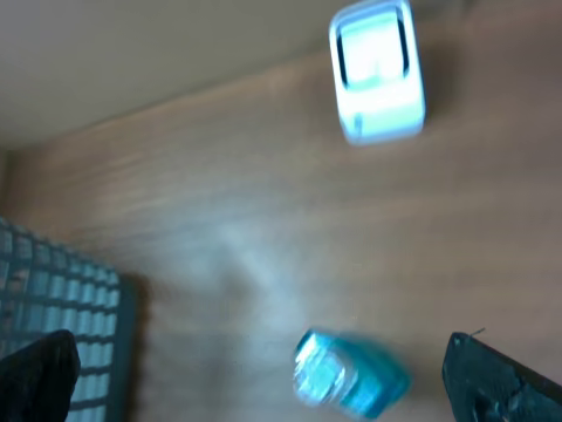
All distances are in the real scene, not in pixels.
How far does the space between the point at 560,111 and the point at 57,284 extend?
0.56 metres

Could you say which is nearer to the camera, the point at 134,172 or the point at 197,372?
the point at 197,372

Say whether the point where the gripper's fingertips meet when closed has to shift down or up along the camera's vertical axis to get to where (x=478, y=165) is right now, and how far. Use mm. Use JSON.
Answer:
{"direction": "up", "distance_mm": 83}

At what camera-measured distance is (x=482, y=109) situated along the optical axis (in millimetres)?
430

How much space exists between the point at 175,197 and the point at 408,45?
0.37 metres

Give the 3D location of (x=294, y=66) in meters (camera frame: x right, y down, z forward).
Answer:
(0.019, -0.213, 0.561)

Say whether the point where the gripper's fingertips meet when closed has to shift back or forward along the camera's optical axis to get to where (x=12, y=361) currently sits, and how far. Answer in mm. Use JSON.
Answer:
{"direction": "back", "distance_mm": 24}

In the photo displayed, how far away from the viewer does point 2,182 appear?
2.562 ft

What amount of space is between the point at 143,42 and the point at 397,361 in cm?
52.2

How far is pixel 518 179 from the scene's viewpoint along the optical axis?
392 mm

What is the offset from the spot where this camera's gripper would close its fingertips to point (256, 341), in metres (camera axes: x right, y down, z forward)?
(-0.023, 0.119, 0.351)

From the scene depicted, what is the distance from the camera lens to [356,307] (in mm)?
414

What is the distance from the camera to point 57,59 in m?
0.56

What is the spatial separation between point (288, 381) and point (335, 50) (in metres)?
0.37

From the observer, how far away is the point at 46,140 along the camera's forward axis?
0.76m

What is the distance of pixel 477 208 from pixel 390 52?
0.19 m

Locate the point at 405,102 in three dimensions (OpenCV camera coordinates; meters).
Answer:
(0.133, -0.116, 0.412)

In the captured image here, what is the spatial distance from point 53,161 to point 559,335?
831mm

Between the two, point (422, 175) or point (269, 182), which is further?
point (269, 182)

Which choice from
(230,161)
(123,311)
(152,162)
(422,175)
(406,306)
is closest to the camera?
(406,306)

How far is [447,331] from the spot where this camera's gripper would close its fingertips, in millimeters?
334

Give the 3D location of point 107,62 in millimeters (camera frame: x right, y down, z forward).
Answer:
(-267, -227, 566)

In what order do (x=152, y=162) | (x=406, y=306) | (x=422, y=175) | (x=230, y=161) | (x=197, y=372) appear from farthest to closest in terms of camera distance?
(x=152, y=162), (x=230, y=161), (x=197, y=372), (x=422, y=175), (x=406, y=306)

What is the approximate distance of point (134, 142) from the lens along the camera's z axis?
653 millimetres

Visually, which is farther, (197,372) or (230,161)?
(230,161)

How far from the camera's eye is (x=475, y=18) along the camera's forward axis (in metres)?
0.47

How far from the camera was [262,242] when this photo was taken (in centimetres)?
48.6
